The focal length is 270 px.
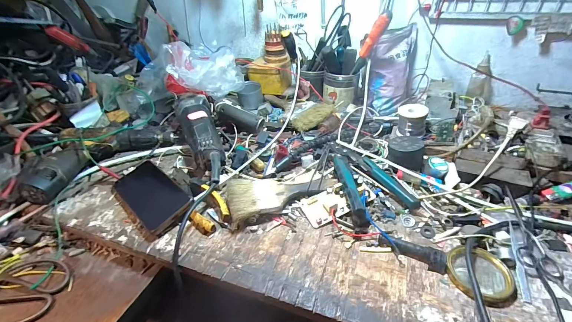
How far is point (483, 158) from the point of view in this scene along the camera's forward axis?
1.465ft

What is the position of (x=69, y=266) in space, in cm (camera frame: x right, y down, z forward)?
(-31.3, 15.2, 39.2)

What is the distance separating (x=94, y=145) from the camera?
1.728ft

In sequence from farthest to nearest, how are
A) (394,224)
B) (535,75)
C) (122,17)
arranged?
(122,17), (535,75), (394,224)

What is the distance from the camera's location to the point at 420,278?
1.081ft

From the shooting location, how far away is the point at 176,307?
426 mm

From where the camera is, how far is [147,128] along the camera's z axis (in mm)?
638

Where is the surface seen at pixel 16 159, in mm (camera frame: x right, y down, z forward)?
(-528, -3, 531)

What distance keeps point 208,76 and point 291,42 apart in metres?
0.196

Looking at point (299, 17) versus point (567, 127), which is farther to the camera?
point (299, 17)

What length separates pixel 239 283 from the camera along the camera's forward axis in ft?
1.094

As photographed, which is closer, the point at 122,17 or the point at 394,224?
the point at 394,224

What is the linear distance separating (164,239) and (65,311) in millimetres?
138

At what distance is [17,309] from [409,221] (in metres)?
0.533

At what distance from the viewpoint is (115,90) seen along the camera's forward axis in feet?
2.089

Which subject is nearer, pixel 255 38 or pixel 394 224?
pixel 394 224

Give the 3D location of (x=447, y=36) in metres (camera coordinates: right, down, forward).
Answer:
(0.346, -0.267, 0.579)

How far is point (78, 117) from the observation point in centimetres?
60.5

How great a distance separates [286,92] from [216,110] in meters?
0.215

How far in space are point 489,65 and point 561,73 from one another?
13.3 cm

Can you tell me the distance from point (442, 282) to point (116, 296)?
16.34 inches

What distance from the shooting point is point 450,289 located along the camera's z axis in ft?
1.040

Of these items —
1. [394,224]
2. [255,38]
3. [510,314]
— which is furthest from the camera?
[255,38]
